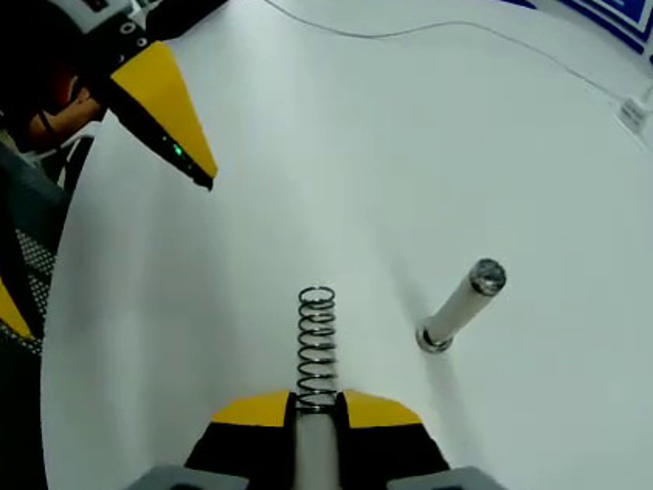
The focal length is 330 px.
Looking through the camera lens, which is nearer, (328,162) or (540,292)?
(540,292)

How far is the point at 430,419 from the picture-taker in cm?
11.7

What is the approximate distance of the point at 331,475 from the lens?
105 mm

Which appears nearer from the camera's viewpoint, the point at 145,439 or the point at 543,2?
the point at 145,439

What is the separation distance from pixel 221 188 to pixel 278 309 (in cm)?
8.6

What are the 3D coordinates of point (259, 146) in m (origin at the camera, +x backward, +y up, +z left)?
(-0.207, 0.065, 0.044)

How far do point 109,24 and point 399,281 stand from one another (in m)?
0.160

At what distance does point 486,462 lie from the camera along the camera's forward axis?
0.104m

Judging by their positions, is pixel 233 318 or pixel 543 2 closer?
pixel 233 318

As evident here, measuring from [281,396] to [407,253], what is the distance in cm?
9.4

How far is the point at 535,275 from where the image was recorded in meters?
0.154

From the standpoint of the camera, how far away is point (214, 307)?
0.145 metres

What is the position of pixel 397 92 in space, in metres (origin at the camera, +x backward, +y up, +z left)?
(-0.248, 0.127, -0.060)

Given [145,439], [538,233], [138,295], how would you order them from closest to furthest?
[145,439], [138,295], [538,233]

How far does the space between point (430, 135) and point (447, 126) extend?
2.2 cm

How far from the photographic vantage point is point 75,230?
170 millimetres

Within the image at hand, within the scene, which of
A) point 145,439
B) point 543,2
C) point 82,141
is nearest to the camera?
point 145,439

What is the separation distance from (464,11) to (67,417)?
2.302 ft

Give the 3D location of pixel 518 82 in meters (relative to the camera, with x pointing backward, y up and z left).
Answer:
(-0.279, 0.174, -0.210)

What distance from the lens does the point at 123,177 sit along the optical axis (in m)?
0.195

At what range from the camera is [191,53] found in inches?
12.27

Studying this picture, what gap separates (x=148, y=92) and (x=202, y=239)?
0.101 metres

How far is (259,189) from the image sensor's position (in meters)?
0.185
